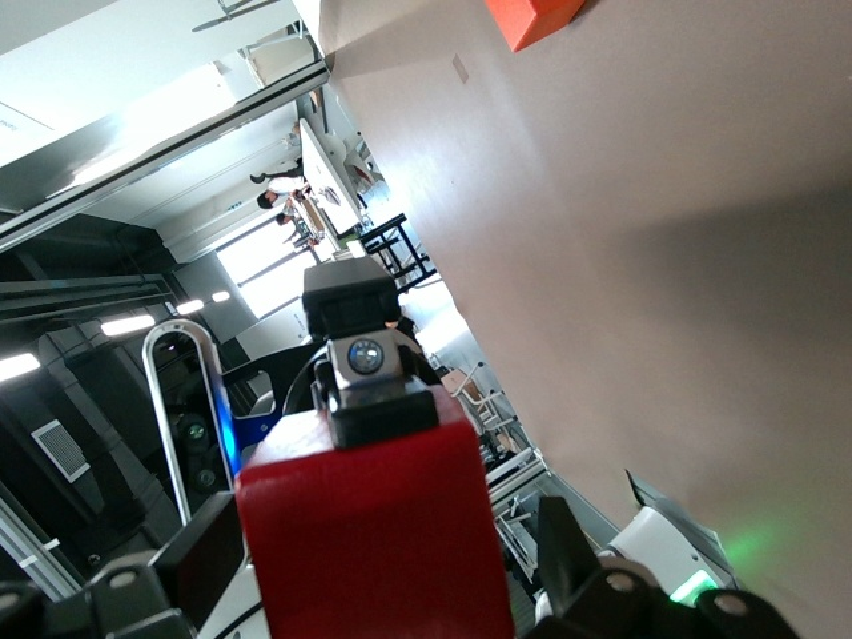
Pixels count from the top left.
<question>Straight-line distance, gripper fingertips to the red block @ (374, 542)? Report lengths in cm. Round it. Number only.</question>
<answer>2</answer>
